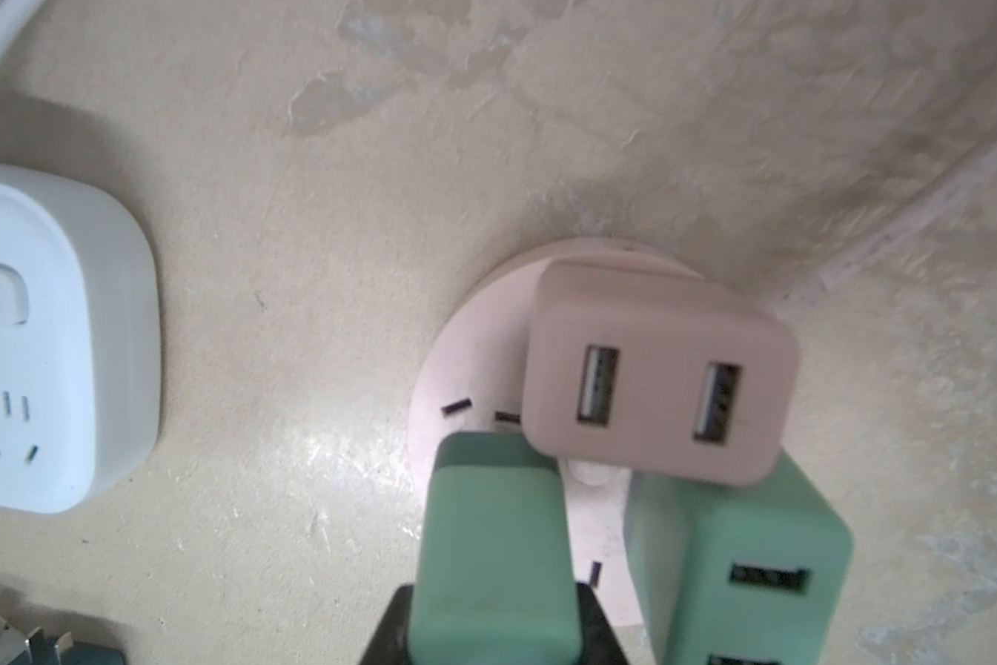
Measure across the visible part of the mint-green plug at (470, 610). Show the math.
Real size ≈ 2.5 cm
Edges: (409, 610), (578, 610)
Size in the image = 578 - 409 = 169 px
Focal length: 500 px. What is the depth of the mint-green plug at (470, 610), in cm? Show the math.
Depth = focal length · real size / size in the image = 500 · 2.5 / 169 = 7.4 cm
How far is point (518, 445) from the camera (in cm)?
10.3
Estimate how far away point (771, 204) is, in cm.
13.7
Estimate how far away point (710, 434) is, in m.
0.080
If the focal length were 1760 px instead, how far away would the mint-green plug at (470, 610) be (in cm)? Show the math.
Depth = focal length · real size / size in the image = 1760 · 2.5 / 169 = 26.0 cm
